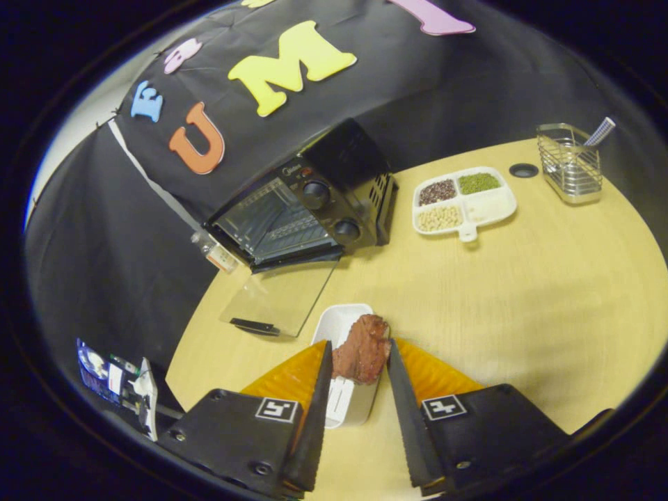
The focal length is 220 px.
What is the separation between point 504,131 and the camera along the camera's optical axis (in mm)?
376

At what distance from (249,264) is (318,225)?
20.1 cm

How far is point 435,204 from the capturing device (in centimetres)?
31.6

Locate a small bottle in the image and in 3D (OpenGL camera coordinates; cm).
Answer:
[214,252], at (-39.8, -0.7, -66.9)

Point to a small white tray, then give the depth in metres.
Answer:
(339, 326), 0.244 metres

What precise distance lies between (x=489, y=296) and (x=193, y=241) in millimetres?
796

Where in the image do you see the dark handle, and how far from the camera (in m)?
[253,326], 0.324 m

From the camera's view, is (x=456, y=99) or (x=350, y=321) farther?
(x=456, y=99)

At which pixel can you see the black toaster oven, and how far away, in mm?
(305, 201), 292 mm

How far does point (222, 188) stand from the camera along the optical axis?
78.5 centimetres

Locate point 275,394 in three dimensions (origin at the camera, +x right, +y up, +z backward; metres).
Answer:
(-0.028, -0.072, -0.076)

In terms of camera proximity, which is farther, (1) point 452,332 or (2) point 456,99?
(2) point 456,99

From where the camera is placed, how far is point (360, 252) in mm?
368

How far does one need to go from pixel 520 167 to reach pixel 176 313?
3.998 ft

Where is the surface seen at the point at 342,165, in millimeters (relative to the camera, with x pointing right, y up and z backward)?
(9, 137, -296)

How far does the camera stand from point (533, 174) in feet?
0.779

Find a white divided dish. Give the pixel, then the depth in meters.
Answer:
(465, 201), 0.282 meters

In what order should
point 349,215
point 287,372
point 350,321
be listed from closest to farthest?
point 287,372
point 350,321
point 349,215

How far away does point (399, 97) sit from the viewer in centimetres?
41.2

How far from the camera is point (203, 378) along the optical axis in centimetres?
35.7

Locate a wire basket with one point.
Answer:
(569,163)

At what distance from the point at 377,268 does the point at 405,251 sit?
0.162 feet

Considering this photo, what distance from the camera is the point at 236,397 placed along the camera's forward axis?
0.064 metres
